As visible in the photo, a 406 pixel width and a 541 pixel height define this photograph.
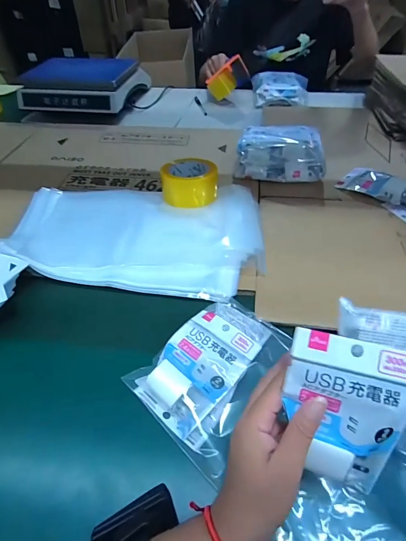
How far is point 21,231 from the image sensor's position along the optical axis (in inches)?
21.39

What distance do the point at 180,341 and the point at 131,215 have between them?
280mm

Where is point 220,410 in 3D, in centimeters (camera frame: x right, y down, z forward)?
(1.9, 16.0, 36.2)

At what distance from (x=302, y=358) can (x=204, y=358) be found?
6.27 inches

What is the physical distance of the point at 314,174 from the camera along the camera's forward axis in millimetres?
653

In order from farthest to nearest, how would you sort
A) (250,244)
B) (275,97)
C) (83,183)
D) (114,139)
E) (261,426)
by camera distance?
(275,97), (114,139), (83,183), (250,244), (261,426)

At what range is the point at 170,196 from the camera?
1.986 ft

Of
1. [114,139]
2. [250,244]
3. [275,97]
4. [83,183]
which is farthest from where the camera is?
[275,97]

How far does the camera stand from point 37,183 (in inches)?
27.96

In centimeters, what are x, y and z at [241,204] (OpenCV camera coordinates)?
(7.3, -12.5, 59.9)

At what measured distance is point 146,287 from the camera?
47.7 centimetres

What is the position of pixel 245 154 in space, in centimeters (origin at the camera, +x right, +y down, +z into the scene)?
(9.0, -24.2, 66.3)

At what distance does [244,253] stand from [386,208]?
32.8cm

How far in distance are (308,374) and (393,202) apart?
0.515 m

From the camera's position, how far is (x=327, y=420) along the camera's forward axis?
0.848 ft

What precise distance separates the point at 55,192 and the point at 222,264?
0.385 m

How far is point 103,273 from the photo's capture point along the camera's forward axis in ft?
1.601

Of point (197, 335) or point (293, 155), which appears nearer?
point (197, 335)

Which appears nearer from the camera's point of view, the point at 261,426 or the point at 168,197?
the point at 261,426

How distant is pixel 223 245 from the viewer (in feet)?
1.668

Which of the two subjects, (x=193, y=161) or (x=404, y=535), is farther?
(x=193, y=161)

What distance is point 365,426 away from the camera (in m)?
0.248

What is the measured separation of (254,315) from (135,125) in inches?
28.82
